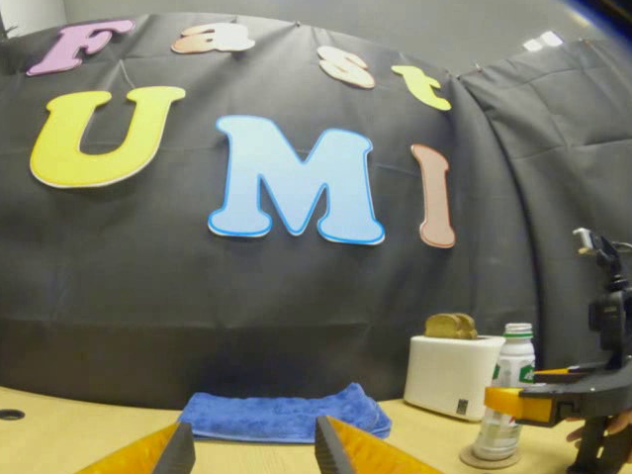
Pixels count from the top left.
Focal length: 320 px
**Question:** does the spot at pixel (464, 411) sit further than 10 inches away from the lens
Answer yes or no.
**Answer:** yes

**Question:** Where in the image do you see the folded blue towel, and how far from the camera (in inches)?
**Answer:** (285, 415), 17.7 inches

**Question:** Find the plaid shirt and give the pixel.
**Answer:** no plaid shirt in this image

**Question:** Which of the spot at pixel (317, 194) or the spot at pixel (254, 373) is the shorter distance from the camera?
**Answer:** the spot at pixel (254, 373)

